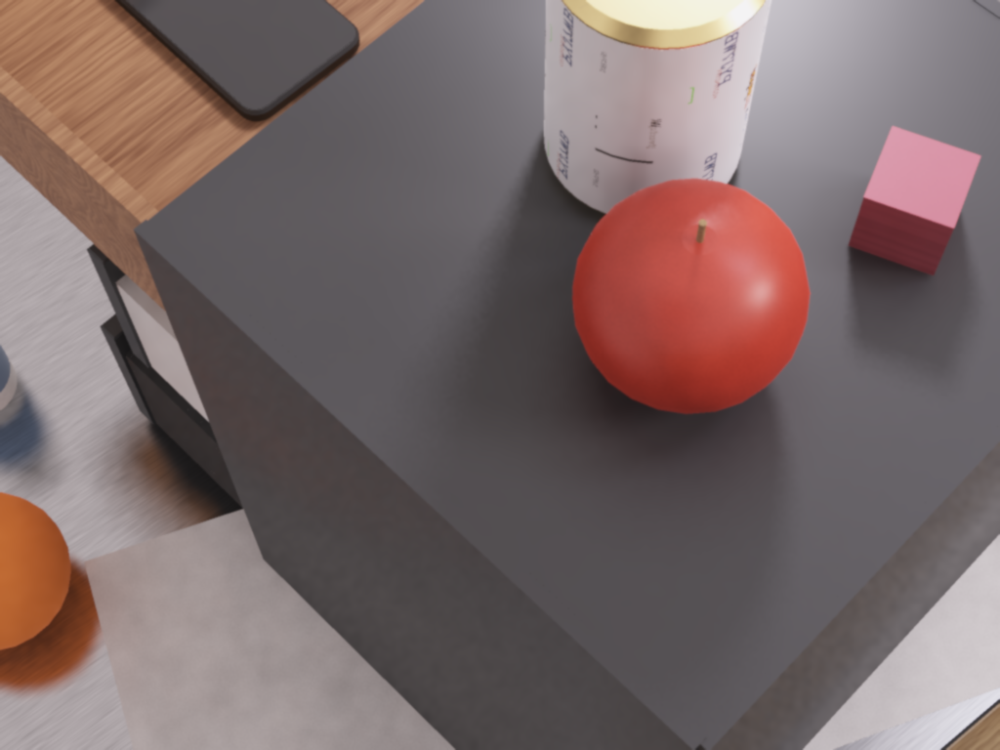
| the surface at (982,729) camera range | 1.83 m |
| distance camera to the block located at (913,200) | 0.59 m |
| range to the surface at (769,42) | 0.66 m |
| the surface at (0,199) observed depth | 1.04 m |
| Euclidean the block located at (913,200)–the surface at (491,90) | 0.17 m |
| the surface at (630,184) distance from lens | 0.60 m |
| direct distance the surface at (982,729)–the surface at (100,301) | 1.20 m |
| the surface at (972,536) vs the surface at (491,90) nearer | the surface at (491,90) |
